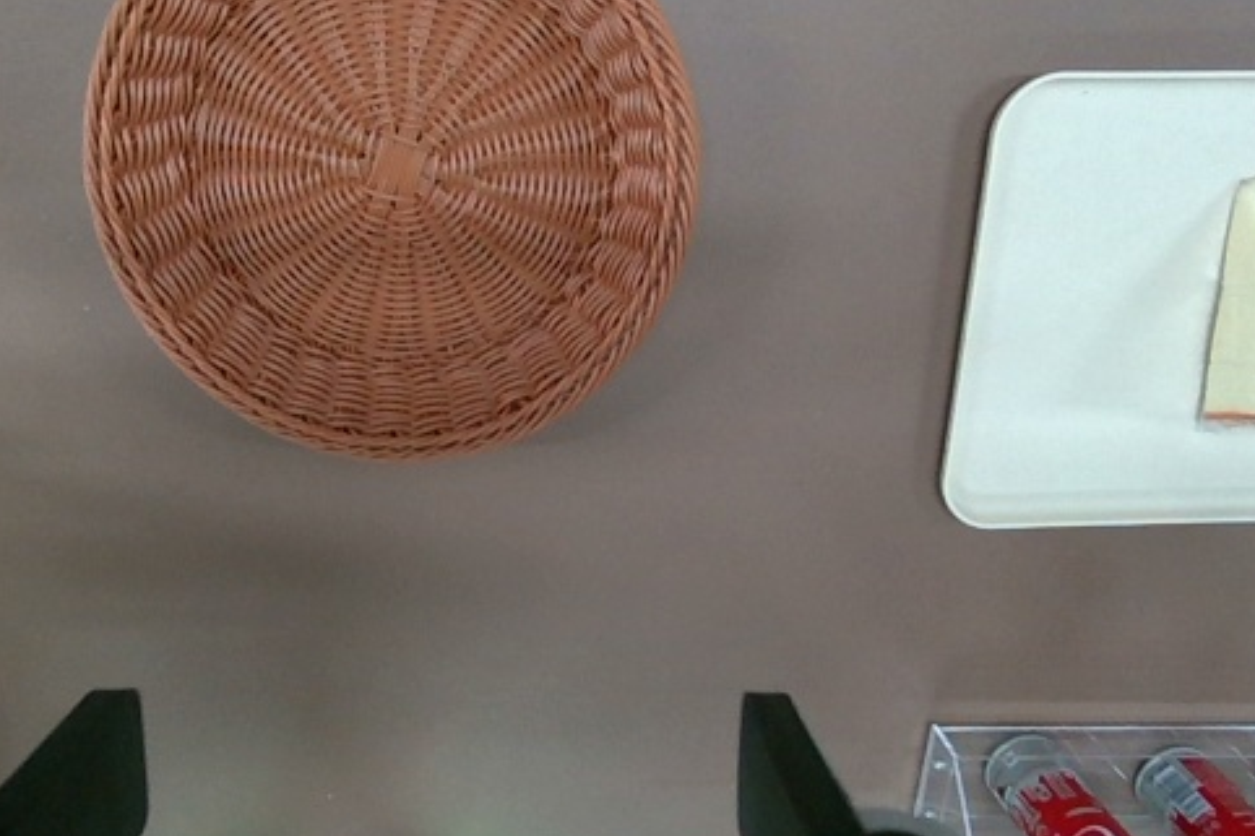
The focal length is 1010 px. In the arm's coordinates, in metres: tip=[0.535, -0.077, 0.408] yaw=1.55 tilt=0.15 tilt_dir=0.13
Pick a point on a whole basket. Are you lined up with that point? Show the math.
Whole basket: at (394, 123)
Where the gripper would land: (480, 254)
Offset right in the picture ~ -0.042 m
Offset up in the picture ~ 0.068 m
Picture right, in the arm's axes = (cos(yaw), sin(yaw)) = (cos(1.55), sin(1.55)) = (0.021, 1.000)
Picture up, in the arm's axes = (-sin(yaw), cos(yaw)) = (-1.000, 0.021)
Move = offset right * picture right + offset up * picture up = -0.042 * (0.021, 1.000) + 0.068 * (-1.000, 0.021) = (-0.069, -0.041) m
Target = tip + move = (0.535, -0.077) + (-0.069, -0.041) = (0.466, -0.118) m
Distance to move = sqrt((-0.069)**2 + (-0.041)**2) = 0.080 m
Lined up (within 0.02 m)? 0.080 >= 0.02, so no
